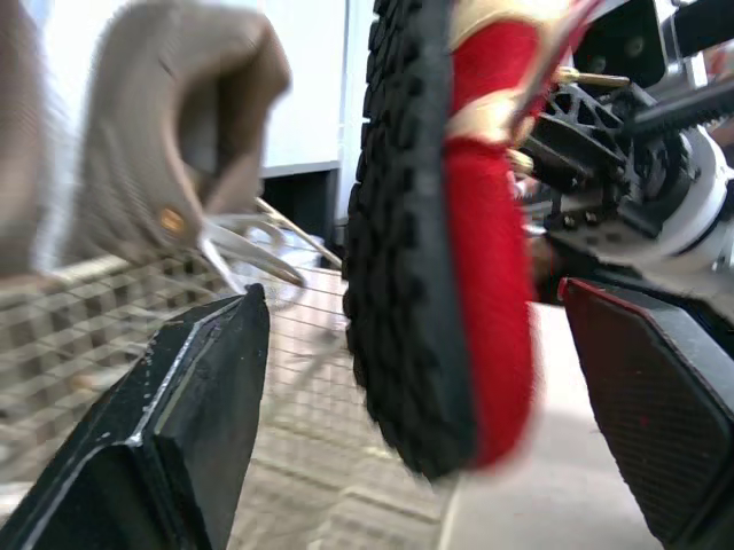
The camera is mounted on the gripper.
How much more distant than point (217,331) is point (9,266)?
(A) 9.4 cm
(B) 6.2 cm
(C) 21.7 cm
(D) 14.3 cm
(B)

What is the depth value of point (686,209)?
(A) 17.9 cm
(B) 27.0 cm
(A)

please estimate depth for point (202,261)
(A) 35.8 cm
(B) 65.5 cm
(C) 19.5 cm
(C)

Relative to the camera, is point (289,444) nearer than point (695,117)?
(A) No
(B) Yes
(A)

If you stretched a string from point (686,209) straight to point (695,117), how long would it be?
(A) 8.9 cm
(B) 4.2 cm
(B)

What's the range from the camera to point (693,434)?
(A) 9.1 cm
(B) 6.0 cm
(B)

